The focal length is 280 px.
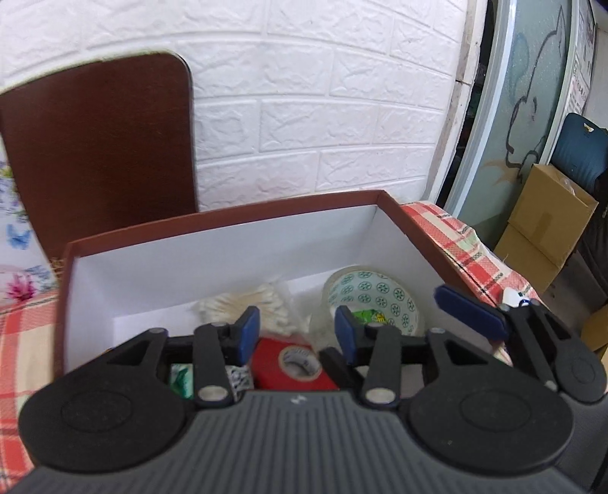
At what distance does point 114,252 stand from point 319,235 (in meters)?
0.187

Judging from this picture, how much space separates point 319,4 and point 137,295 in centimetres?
37.8

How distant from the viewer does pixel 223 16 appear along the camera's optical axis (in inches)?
8.51

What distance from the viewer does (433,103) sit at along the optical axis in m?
0.435

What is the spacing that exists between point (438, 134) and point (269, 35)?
403 mm

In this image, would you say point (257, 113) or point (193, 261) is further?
point (257, 113)

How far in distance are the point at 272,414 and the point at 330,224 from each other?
0.743 ft

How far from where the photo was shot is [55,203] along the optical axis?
21.7cm

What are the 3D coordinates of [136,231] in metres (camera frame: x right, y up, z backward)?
(-0.120, 0.011, -0.191)

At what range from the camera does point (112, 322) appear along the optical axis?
0.229 m

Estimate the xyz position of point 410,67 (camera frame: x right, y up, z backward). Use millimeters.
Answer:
(185, 286, -364)

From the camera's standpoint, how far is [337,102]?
35.3 centimetres

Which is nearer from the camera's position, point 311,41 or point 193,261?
point 193,261

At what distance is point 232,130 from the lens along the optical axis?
12.16 inches

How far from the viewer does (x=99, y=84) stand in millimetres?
184

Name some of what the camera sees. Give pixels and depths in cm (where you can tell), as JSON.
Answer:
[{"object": "clear tape roll", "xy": [374, 300]}, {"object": "red tape dispenser", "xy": [294, 363], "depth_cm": 20.8}, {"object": "red plaid tablecloth", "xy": [467, 243], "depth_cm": 40.3}, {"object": "brown box", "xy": [228, 219], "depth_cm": 22.1}]

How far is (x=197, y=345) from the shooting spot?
0.082 metres

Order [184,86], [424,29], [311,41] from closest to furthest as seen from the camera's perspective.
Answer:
1. [184,86]
2. [311,41]
3. [424,29]
